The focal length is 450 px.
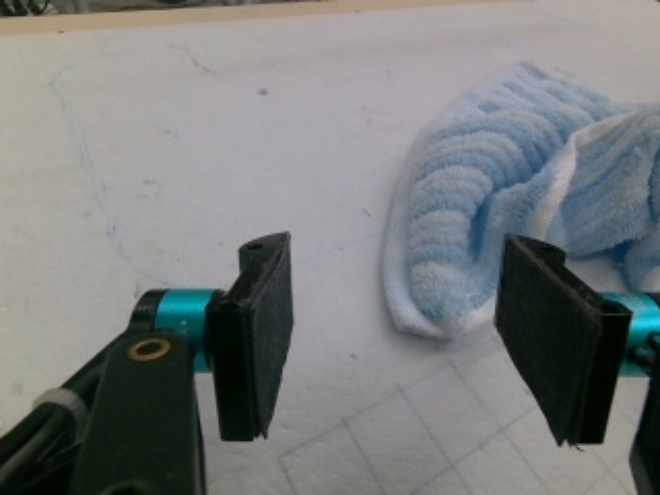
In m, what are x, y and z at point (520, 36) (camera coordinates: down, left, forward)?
(-0.178, -0.161, 0.365)

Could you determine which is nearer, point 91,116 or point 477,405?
point 477,405

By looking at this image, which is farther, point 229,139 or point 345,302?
point 229,139

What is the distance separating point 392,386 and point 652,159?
0.405 feet

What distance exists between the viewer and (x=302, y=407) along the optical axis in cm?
12.3

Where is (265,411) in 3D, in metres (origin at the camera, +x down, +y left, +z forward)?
(0.028, 0.011, 0.077)

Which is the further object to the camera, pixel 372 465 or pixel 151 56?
pixel 151 56

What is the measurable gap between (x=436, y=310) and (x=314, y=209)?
0.210ft

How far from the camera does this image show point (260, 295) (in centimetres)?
7.7

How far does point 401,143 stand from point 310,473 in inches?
6.35

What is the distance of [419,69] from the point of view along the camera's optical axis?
0.948ft

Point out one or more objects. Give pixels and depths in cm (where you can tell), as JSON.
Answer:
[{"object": "blue striped towel", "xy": [491, 225]}, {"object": "white padded mat", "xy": [122, 186], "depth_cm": 17.5}]

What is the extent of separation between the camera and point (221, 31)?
0.937ft

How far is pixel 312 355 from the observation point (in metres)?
0.13

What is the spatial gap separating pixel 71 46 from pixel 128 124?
3.39 inches

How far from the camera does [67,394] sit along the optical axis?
66mm

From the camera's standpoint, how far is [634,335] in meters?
0.07

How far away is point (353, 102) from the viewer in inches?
9.67
